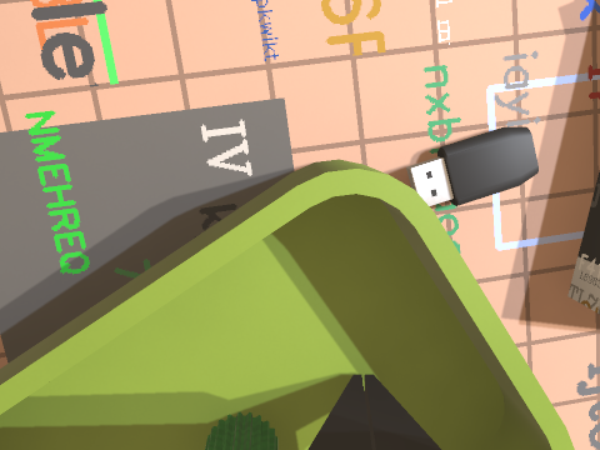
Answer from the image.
the surface at x=574, y=185 depth from viewpoint - 15.0 cm
the plug at pixel x=476, y=166 z-depth - 14.0 cm
sensor-to-surface at x=135, y=15 distance - 13.5 cm
the surface at x=368, y=41 depth value - 13.9 cm
direct distance the plug at pixel x=476, y=166–the surface at x=283, y=10 - 6.9 cm
